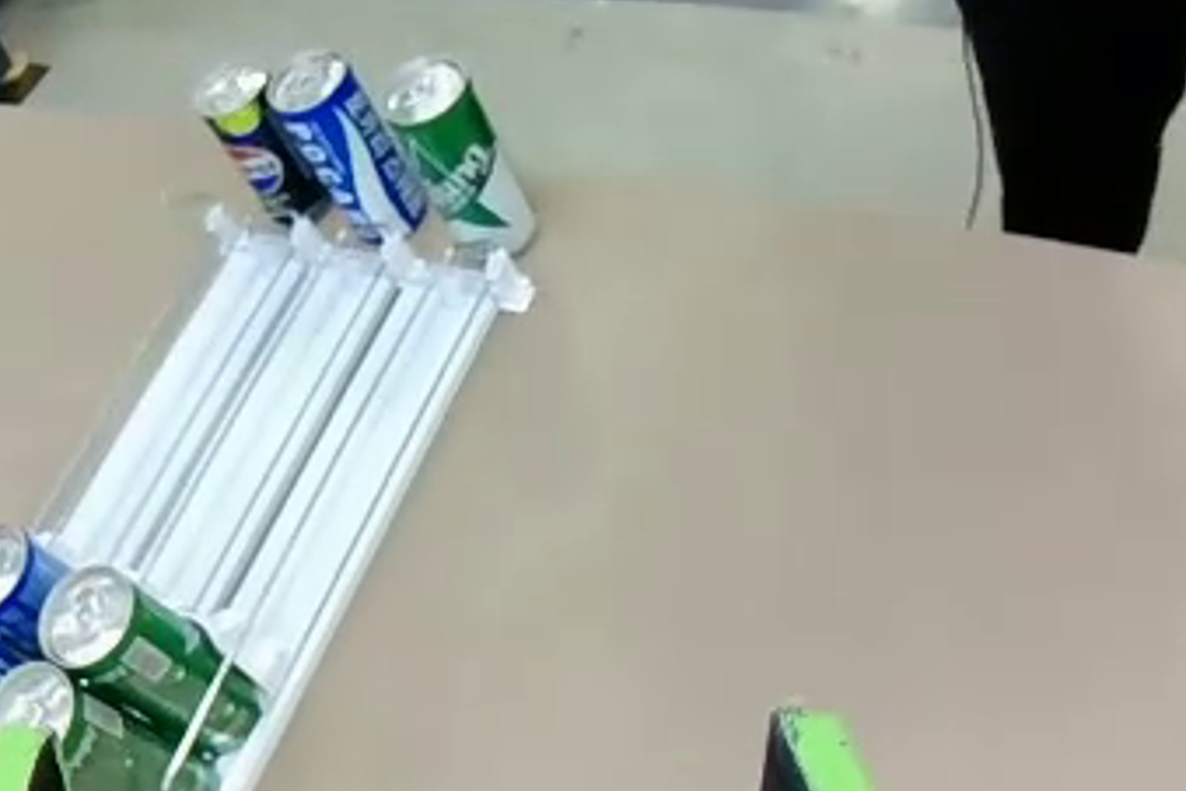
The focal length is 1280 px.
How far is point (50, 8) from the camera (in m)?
3.00
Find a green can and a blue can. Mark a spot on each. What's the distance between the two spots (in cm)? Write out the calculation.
Green can: pixel (131, 649), depth ≈ 55.3 cm
Blue can: pixel (5, 575), depth ≈ 59.1 cm
Offset in the image plane ≈ 7.7 cm
Depth offset = 59.1 - 55.3 = 3.8 cm
Straight-line distance = √(offset in the image plane² + depth offset²) = √(7.7² + 3.8²) = 8.6 cm
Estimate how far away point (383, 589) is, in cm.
67.6
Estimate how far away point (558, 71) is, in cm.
216.3
